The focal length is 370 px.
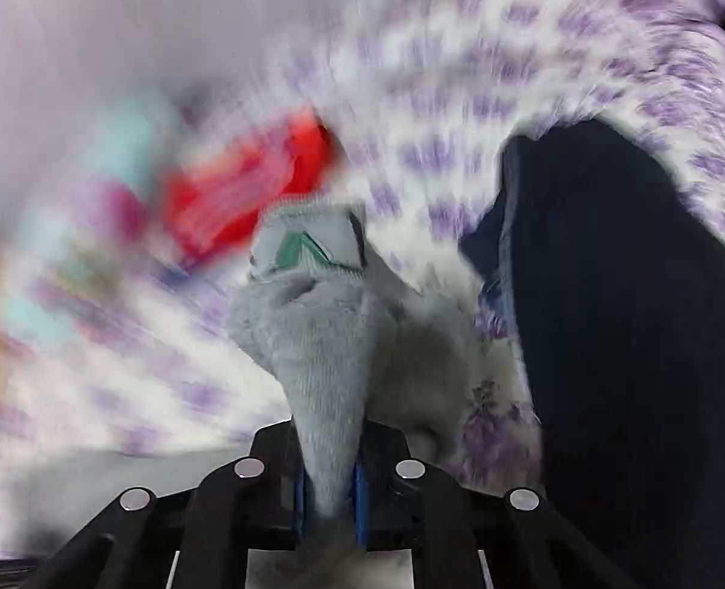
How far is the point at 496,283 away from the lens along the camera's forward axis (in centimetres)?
22.9

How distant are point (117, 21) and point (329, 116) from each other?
0.434 metres

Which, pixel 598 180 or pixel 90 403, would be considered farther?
pixel 90 403

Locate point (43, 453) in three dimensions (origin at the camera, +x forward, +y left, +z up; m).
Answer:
(0.326, 0.424, -0.214)

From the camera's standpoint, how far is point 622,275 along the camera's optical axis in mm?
176

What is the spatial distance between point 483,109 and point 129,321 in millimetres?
483

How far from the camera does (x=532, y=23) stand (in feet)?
1.176

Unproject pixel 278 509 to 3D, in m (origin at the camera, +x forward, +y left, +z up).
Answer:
(0.069, 0.017, -0.046)

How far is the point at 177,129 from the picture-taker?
0.558 metres

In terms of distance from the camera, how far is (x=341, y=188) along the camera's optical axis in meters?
0.381

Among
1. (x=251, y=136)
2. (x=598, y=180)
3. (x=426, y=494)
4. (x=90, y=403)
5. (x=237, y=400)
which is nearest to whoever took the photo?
(x=426, y=494)

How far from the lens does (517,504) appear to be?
0.065m

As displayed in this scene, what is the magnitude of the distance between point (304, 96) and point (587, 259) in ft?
1.464

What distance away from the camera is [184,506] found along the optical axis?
6.7 cm

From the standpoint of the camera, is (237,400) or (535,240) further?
(237,400)

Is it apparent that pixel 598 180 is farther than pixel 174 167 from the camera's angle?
No

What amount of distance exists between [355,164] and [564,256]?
10.53 inches

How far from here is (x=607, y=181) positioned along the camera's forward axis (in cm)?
19.4

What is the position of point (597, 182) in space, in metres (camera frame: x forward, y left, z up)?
(0.195, -0.151, 0.071)

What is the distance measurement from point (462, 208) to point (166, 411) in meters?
0.330

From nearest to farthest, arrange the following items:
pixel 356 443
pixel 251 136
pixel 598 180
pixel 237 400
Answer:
pixel 356 443 < pixel 598 180 < pixel 237 400 < pixel 251 136

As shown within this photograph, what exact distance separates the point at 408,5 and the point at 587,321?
465 millimetres

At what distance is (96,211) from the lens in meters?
0.405
